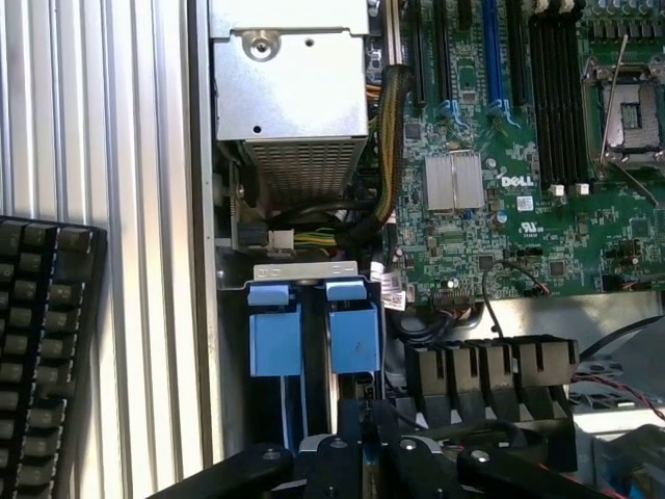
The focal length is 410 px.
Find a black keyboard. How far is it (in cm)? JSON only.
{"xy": [52, 262], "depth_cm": 28.9}
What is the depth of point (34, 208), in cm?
31.9
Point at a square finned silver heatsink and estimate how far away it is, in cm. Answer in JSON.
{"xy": [453, 176], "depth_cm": 31.0}
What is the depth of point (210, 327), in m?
0.156
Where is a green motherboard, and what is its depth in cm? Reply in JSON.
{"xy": [587, 233], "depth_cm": 32.1}
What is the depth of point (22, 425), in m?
0.279
